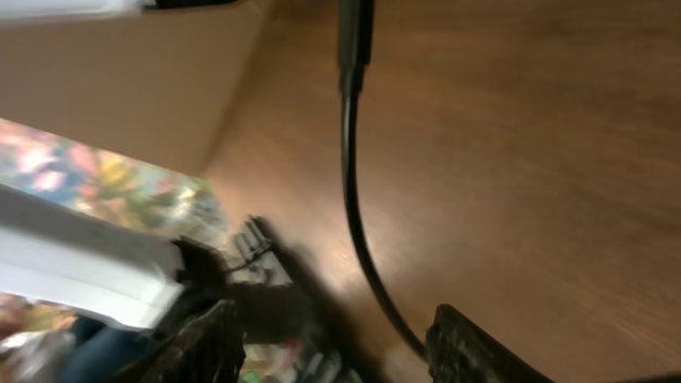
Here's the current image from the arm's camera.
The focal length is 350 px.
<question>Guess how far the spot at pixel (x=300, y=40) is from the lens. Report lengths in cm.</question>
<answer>Approximately 61.8 cm.</answer>
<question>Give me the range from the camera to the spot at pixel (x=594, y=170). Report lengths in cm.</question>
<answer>It's 22.8 cm away.</answer>
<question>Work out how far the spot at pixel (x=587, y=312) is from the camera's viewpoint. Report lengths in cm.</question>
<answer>Maybe 21.0 cm.</answer>
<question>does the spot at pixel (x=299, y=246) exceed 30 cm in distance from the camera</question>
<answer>Yes.</answer>
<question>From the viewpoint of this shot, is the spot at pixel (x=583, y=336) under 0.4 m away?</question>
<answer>Yes.</answer>
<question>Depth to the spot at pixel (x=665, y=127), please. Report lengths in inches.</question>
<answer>The camera is 8.1 in from the spot at pixel (x=665, y=127).</answer>
